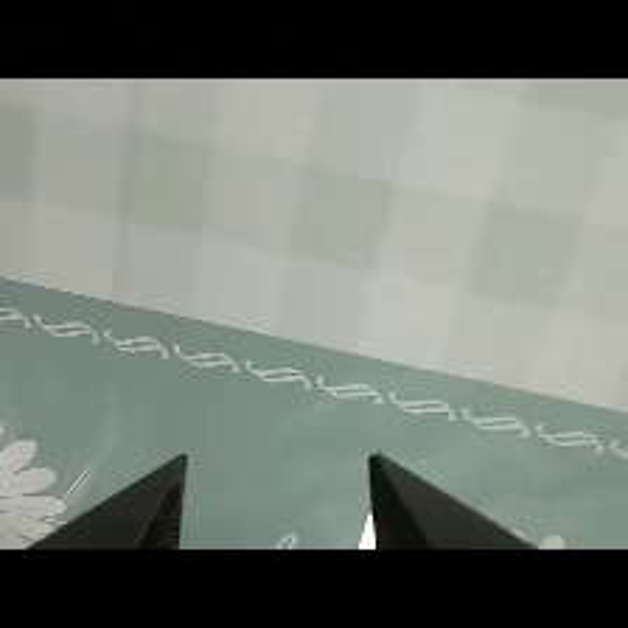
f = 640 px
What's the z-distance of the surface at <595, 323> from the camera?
approx. 28.5cm
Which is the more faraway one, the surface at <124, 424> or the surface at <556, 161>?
the surface at <124, 424>
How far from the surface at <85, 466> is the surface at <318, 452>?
approx. 13.0cm
